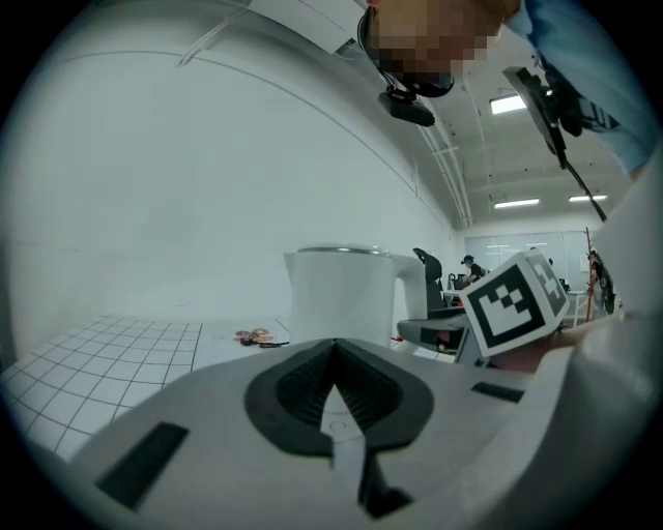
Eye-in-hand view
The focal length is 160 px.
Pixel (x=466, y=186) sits 2.91m from the camera.
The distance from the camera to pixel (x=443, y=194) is 2.88m.
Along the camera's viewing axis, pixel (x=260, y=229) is 0.72m out.
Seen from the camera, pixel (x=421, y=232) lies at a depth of 1.91m.
